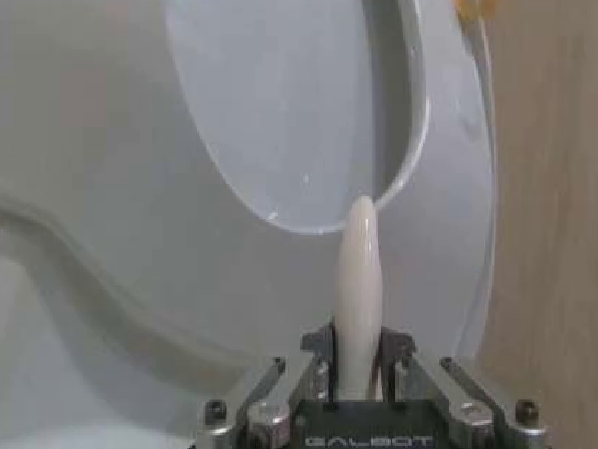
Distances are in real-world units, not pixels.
The direct distance between the point at (x=324, y=56) and the point at (x=259, y=215) works out to 14.7 centimeters.
As the crow flies, the point at (x=35, y=32) to the point at (x=49, y=259) is 8.9 centimeters.
The nearer to the camera, of the point at (x=165, y=312) and the point at (x=355, y=289), is the point at (x=355, y=289).
